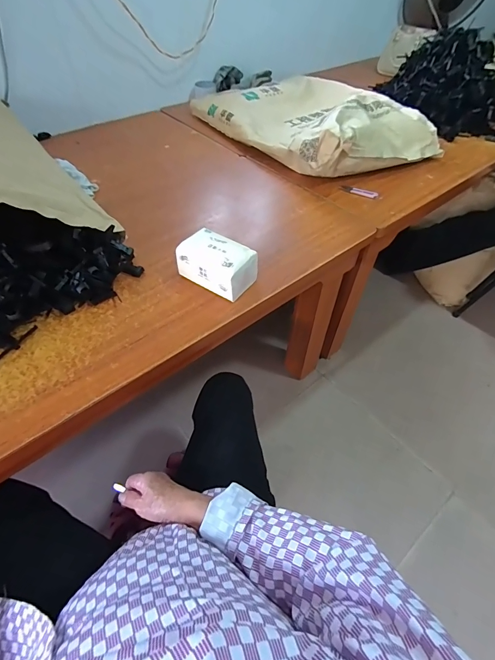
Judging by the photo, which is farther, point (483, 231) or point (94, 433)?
point (483, 231)

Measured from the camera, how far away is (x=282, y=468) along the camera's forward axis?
961 mm

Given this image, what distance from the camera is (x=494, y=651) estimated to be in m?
0.765

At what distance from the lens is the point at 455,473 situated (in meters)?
1.010

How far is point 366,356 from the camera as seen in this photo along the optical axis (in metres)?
1.243

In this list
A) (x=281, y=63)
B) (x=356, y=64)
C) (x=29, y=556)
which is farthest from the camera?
(x=356, y=64)

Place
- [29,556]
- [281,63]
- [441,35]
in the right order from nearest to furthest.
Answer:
[29,556], [441,35], [281,63]

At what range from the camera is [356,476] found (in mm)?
950

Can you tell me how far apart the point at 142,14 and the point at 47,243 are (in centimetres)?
89.9

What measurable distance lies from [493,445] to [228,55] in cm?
159.8

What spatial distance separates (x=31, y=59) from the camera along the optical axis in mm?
932

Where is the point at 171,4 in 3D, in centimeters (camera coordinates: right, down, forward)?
(-23.6, -101.7, 104.1)

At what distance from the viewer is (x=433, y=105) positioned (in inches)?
44.30

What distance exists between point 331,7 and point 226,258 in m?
1.527

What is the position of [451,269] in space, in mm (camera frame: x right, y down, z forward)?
(823, -246, 1385)

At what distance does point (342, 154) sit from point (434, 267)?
2.719ft

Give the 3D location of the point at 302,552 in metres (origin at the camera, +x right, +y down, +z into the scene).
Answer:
(0.056, 0.228, 0.358)

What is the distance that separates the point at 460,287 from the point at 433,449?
0.689 m

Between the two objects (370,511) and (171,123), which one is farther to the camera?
(171,123)

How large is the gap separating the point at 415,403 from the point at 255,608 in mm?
994

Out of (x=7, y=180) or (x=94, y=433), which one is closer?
(x=7, y=180)

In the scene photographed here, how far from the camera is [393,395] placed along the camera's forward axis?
114.9 centimetres

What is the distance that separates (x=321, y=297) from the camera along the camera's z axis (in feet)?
2.930
